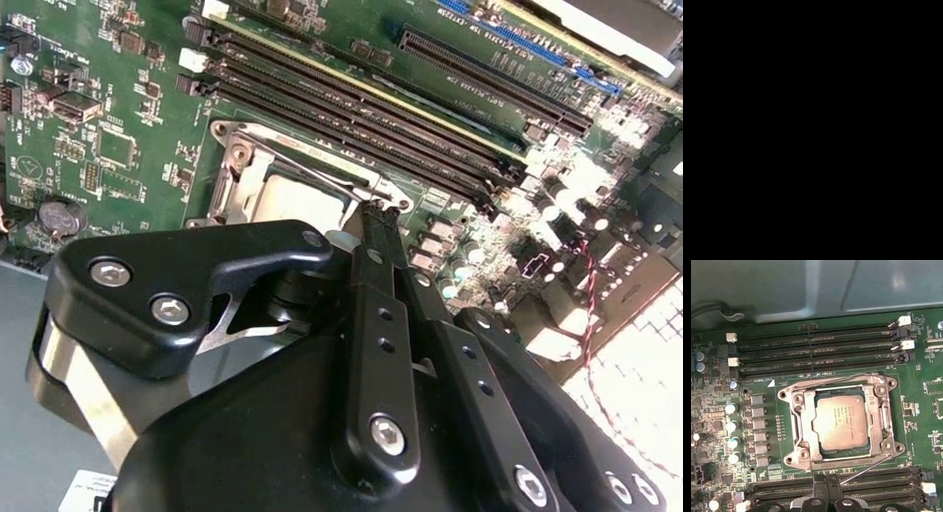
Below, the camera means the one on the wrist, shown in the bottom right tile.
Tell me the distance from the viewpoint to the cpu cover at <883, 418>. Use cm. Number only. 21.4
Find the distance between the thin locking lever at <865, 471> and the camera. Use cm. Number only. 21.4
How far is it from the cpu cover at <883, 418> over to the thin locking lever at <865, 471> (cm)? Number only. 4.6
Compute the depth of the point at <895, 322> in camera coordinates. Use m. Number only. 0.214
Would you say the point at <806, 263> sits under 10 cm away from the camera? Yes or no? No
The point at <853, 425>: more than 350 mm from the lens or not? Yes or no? No
